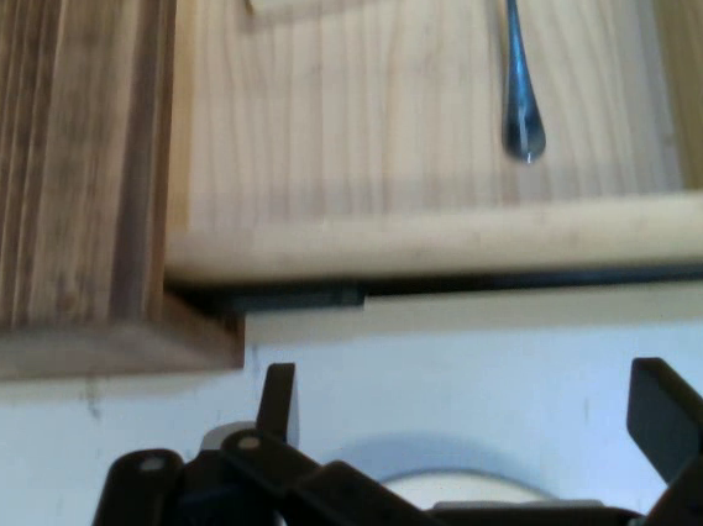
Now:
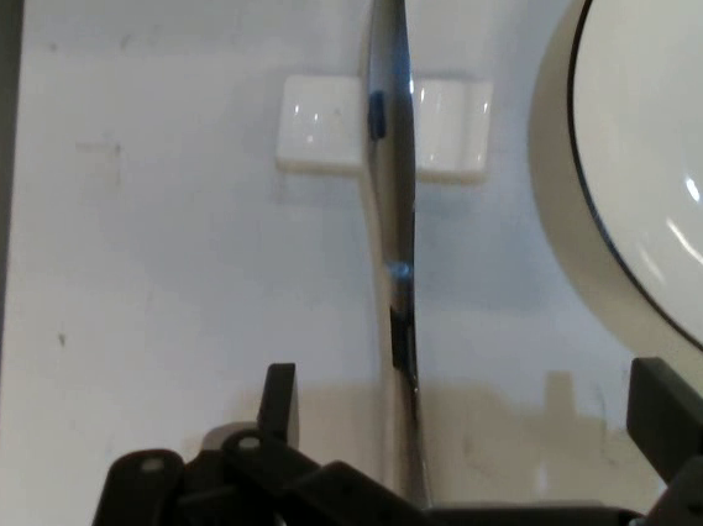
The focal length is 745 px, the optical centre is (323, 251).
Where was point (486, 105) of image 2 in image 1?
out of view
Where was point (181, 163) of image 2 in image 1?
out of view
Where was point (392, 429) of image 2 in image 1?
out of view
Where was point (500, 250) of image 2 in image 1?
out of view
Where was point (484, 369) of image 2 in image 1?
out of view
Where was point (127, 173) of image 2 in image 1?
out of view
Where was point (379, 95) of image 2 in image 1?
out of view
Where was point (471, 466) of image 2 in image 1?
out of view
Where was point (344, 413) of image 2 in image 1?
out of view
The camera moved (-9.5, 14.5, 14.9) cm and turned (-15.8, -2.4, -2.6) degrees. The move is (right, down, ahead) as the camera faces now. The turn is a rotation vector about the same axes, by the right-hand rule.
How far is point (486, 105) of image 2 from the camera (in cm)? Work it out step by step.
Match in image 1: out of view, so can't triangulate
Estimated depth ≈ 24.9 cm
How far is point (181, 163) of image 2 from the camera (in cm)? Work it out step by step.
Match in image 1: out of view, so can't triangulate
Estimated depth ≈ 29.1 cm
